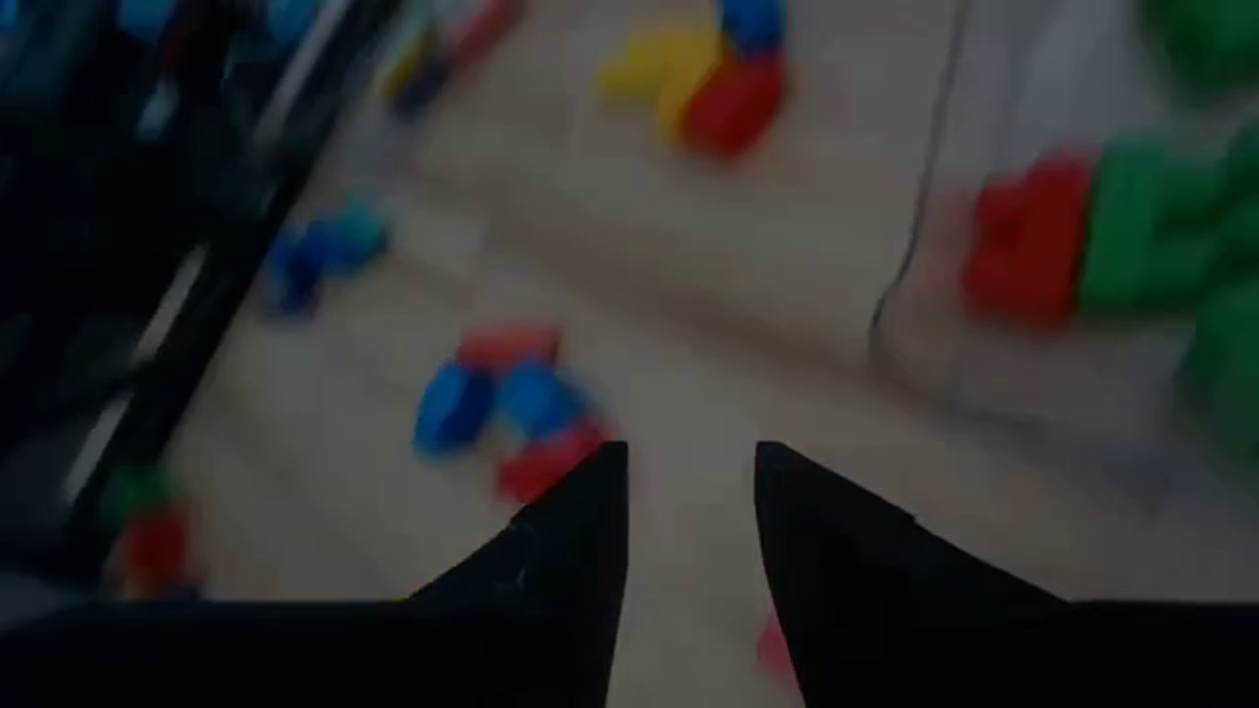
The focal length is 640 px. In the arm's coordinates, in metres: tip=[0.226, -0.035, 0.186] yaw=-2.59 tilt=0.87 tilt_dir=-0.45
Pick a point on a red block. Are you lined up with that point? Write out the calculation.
Red block: pixel (1019, 274)
Spot straight below the gripper: (919, 533)
Gap right in the image ~ 0.055 m
Gap up in the image ~ 0.094 m
Image right, in the arm's axes = (cos(yaw), sin(yaw)) = (cos(-2.59), sin(-2.59)) = (-0.852, -0.524)
Image up, in the arm's axes = (-sin(yaw), cos(yaw)) = (0.524, -0.852)
Move = gap right * image right + gap up * image up = 0.055 * (-0.852, -0.524) + 0.094 * (0.524, -0.852) = (0.002, -0.109) m
Goal = tip + move = (0.226, -0.035) + (0.002, -0.109) = (0.228, -0.144) m
Length of the move = sqrt(0.002**2 + (-0.109)**2) = 0.109 m
Lined up (within 0.02 m)? 0.109 >= 0.02, so no
